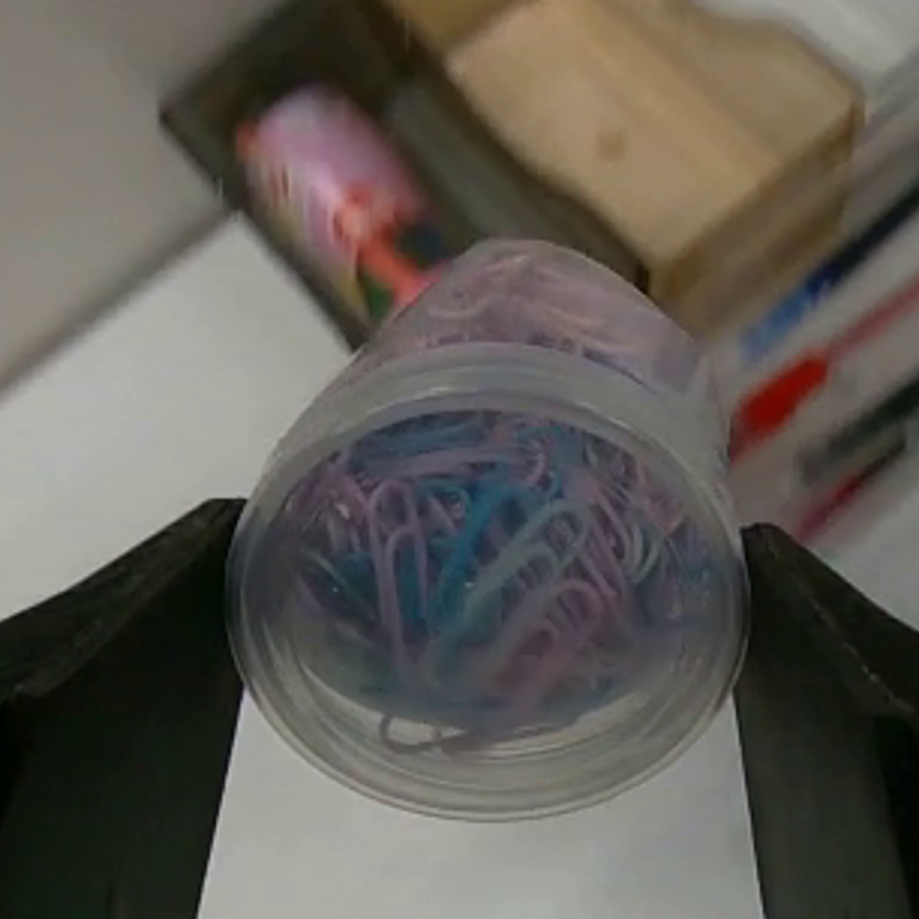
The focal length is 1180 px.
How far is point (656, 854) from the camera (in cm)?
33.2
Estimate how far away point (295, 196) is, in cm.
38.4
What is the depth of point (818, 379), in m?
0.366
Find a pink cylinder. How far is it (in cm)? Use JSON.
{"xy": [343, 193], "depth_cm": 37.8}
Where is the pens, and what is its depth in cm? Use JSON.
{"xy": [875, 322], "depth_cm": 37.1}
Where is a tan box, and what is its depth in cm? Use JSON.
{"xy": [629, 88], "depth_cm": 42.5}
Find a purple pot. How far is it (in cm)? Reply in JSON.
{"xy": [485, 539], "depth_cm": 12.7}
